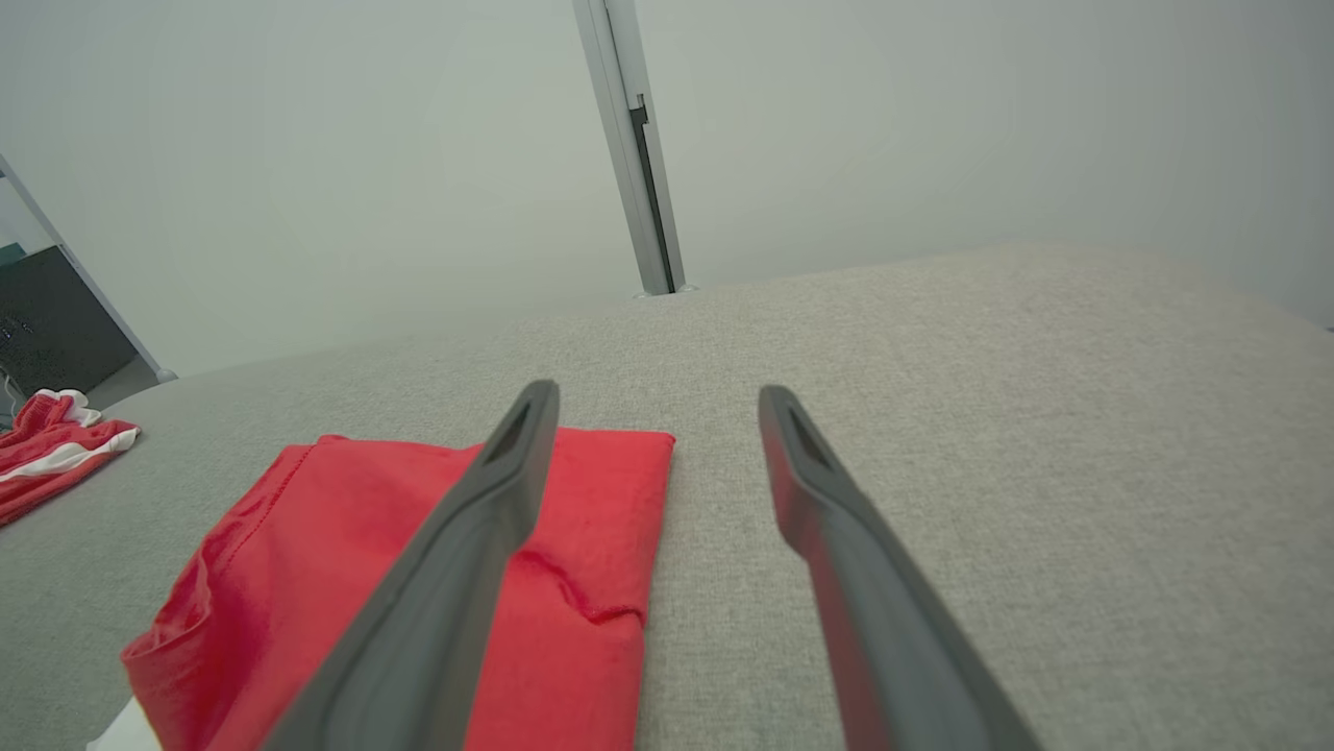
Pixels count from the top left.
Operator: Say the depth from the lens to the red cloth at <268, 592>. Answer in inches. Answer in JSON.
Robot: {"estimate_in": 7.9}
